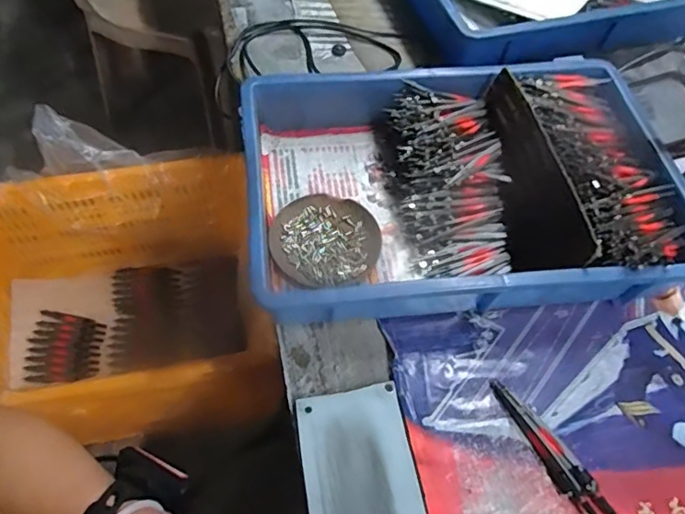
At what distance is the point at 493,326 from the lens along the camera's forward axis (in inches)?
21.23

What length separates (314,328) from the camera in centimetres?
51.1

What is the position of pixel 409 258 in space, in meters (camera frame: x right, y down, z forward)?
(0.070, 0.001, 0.564)

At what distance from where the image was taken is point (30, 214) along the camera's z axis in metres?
0.794

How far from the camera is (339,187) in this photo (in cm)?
61.0

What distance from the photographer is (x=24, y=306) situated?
91.0cm

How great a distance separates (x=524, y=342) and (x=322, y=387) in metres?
0.205

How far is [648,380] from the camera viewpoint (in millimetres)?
523

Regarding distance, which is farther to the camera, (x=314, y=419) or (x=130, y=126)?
(x=130, y=126)

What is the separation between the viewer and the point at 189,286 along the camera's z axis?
96.3 cm

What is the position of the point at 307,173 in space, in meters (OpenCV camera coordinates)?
(-0.042, -0.098, 0.614)

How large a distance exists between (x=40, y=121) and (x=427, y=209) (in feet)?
1.851

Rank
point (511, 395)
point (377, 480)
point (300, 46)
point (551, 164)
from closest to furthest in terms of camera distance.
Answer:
1. point (377, 480)
2. point (511, 395)
3. point (551, 164)
4. point (300, 46)

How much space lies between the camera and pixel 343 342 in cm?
50.9

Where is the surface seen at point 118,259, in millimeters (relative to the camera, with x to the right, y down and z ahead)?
(-419, 4, 952)

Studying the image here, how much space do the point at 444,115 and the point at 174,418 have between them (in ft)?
1.871

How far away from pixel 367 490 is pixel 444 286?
18.5 cm

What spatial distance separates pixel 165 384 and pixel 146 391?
0.105 ft

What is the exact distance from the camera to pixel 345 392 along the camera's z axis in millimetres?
481

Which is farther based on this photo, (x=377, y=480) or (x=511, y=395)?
(x=511, y=395)

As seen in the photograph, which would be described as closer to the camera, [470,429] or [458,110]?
[470,429]

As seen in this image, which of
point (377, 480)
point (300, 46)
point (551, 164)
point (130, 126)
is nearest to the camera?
point (377, 480)

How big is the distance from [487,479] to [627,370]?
0.597 ft
